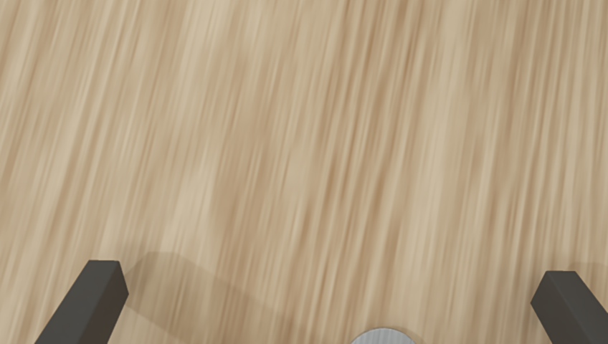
<question>Is the arm lined up on point (138, 77), give or take 3 centimetres?</question>
<answer>No</answer>
<question>Is the arm lined up on point (482, 54), give or take 4 centimetres?</question>
<answer>No</answer>
<question>Is the arm lined up on point (13, 265), give or take 4 centimetres?</question>
<answer>No</answer>
<question>Looking down the gripper's axis, how far ahead of the tips is point (13, 265)? Tell me briefly.</question>
<answer>Point (13, 265): 0.5 centimetres.</answer>
